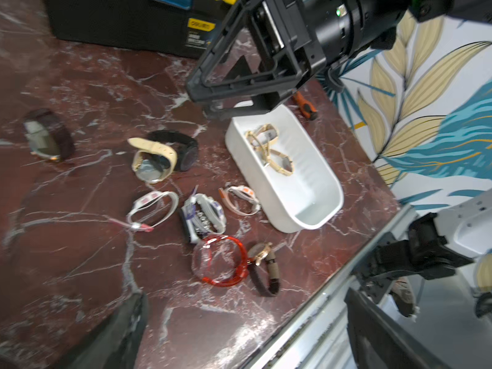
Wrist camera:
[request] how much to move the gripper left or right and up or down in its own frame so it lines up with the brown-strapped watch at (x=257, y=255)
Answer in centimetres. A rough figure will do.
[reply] right by 2 cm, then down by 13 cm
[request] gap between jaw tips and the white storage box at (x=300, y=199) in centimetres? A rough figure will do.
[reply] about 35 cm
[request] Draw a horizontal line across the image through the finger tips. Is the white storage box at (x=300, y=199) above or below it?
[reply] above
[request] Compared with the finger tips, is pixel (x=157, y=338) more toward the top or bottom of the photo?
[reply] bottom
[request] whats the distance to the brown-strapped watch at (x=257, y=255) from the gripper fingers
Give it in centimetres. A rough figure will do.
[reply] about 20 cm
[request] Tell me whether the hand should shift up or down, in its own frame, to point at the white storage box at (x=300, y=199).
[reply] down
